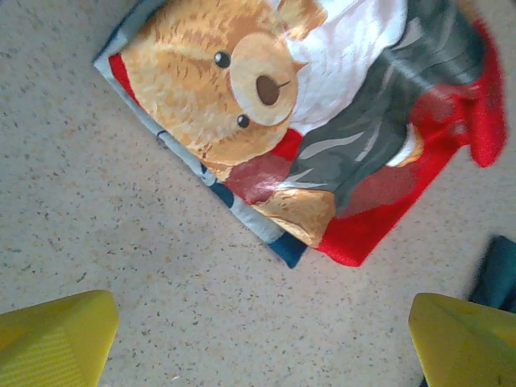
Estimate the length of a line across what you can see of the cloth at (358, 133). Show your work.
True span ≈ 24.8 cm
Opposite edges: (154, 133), (505, 133)
Span in pixels = 505 - 154 = 351 px
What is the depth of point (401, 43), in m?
0.185
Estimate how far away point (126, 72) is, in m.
0.171
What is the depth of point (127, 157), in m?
0.223
